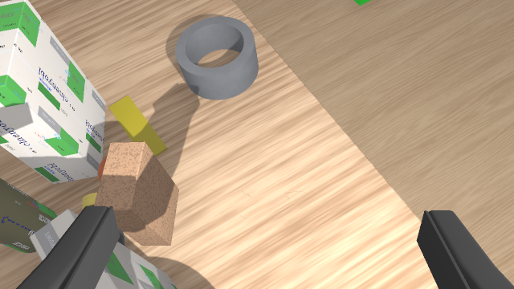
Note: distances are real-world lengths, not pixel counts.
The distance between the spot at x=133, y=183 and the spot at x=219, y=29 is 27 centimetres.
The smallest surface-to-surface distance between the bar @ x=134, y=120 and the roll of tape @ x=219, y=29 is 7 centimetres.
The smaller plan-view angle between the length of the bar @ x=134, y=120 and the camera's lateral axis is 53 deg.
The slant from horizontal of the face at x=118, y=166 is 0 deg.
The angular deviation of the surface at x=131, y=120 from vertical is 90 deg.
